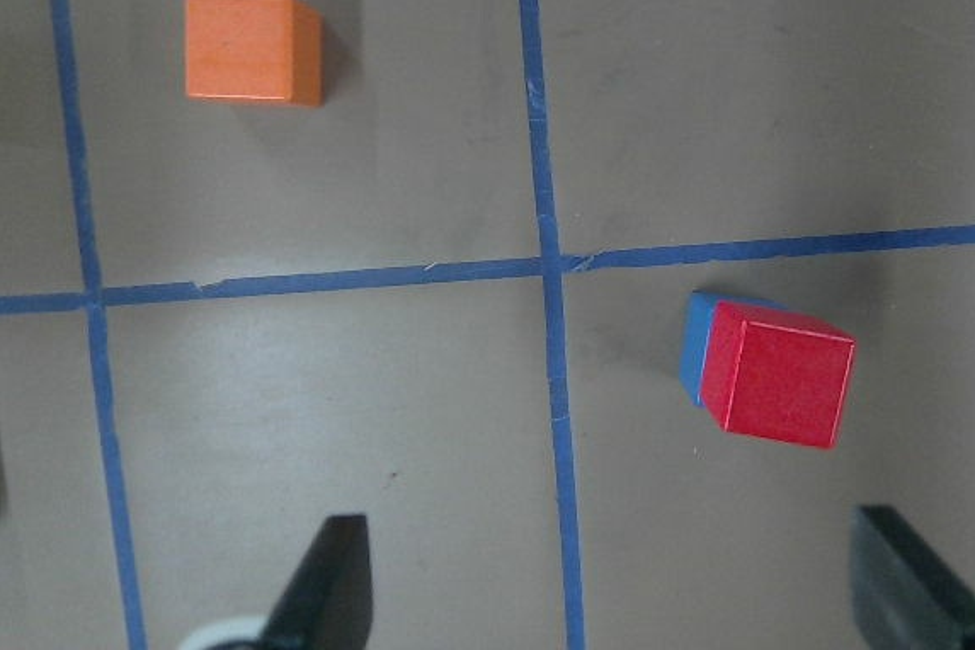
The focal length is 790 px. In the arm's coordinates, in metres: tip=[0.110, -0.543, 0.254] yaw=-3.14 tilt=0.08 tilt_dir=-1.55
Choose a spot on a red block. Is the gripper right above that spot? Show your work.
Red block: at (775, 382)
Going straight down, the gripper lands at: (571, 332)
Gap right in the picture ≈ 0.082 m
Gap up in the picture ≈ -0.009 m
Picture right, in the arm's axes = (cos(yaw), sin(yaw)) = (cos(-3.14), sin(-3.14)) = (-1.000, -0.002)
Picture up, in the arm's axes = (-sin(yaw), cos(yaw)) = (0.002, -1.000)
Move = gap right × picture right + gap up × picture up = 0.082 × (-1.000, -0.002) + (-0.009) × (0.002, -1.000) = (-0.082, 0.009) m
Goal = tip + move = (0.110, -0.543) + (-0.082, 0.009) = (0.028, -0.534) m
Length of the move = √((-0.082)² + 0.009²) = 0.082 m
Lined up (within 0.02 m)? 0.082 ≥ 0.02, so no
